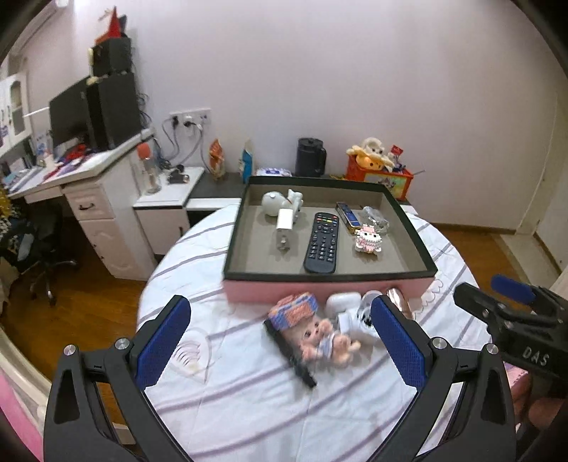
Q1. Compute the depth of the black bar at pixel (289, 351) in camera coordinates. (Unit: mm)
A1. Roughly 209mm.

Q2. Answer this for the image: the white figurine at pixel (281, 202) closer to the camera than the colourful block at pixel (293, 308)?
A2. No.

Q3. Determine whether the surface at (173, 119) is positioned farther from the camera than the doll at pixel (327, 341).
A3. Yes.

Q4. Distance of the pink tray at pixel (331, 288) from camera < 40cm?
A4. Yes.

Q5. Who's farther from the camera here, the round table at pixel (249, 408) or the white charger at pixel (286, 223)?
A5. The white charger, by depth.

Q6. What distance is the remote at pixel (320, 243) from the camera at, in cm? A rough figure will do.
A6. About 33cm from the camera.

